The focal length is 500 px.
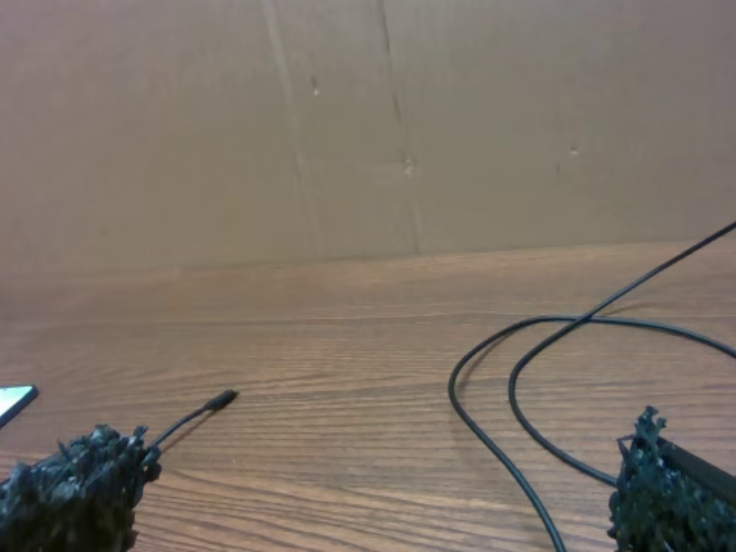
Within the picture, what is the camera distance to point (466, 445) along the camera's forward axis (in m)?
0.344

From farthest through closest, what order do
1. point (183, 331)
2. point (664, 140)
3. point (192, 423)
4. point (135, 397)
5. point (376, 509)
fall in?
point (183, 331) > point (664, 140) > point (135, 397) > point (192, 423) > point (376, 509)

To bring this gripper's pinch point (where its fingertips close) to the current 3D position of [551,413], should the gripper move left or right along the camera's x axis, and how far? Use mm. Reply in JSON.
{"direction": "right", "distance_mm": 129}

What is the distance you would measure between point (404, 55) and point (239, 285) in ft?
1.182

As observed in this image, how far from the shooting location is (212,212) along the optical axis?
2.406ft

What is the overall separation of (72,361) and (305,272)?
0.292 meters

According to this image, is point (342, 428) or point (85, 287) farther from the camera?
point (85, 287)

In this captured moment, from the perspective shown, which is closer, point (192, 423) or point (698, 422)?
point (698, 422)

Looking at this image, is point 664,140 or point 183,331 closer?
point 664,140

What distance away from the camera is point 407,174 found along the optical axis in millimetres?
620

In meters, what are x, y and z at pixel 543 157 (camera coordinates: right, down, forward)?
(0.202, -0.136, 0.562)

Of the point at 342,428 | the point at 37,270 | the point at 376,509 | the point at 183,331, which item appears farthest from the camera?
the point at 37,270

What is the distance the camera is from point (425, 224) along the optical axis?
641 millimetres

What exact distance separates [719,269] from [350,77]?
0.451 m

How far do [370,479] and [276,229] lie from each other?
1.472ft

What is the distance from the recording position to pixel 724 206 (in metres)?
0.526

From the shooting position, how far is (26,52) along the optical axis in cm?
71.3

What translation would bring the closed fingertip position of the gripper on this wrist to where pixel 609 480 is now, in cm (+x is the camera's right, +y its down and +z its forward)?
(14.1, 8.8, 19.7)

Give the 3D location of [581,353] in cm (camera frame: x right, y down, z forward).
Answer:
(17.8, 6.4, 40.6)

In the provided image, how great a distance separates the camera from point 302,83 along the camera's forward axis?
613 mm

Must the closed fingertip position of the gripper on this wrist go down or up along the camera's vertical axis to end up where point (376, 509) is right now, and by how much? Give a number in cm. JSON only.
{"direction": "down", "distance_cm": 11.2}

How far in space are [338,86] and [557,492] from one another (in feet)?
1.627

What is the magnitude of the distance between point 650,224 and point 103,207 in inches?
30.65

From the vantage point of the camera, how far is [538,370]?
39.9 centimetres

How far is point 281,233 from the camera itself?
713 millimetres

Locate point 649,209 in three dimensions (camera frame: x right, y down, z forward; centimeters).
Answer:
(31.9, -7.6, 55.0)

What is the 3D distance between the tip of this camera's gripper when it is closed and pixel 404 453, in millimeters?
269
